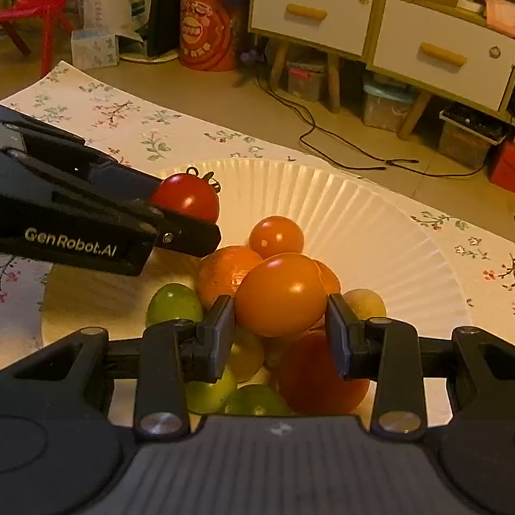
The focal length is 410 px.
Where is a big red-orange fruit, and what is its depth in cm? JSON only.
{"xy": [321, 377], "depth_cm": 14.6}
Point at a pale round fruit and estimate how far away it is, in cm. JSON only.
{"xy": [365, 303], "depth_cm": 18.7}
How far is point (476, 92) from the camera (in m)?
0.908
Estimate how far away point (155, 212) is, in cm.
15.6
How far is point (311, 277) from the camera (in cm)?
13.9
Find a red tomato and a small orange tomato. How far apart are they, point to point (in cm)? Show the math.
Red tomato: at (186, 198), depth ≈ 19.2 cm
Small orange tomato: at (276, 237), depth ≈ 21.4 cm
Difference across the image ≈ 4.7 cm
Depth difference = 21.4 - 19.2 = 2.2 cm
Distance = sqrt(difference across the image^2 + depth difference^2) = sqrt(4.7^2 + 2.2^2) = 5.2 cm
